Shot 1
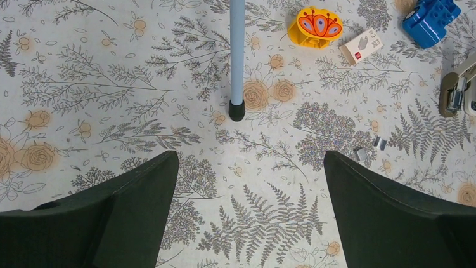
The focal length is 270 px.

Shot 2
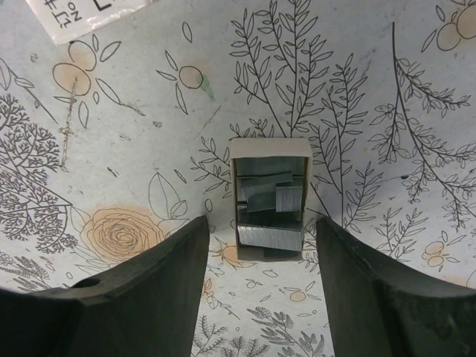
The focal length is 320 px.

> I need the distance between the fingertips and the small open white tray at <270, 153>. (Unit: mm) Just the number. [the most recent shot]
44
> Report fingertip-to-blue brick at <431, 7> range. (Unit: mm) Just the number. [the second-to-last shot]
393
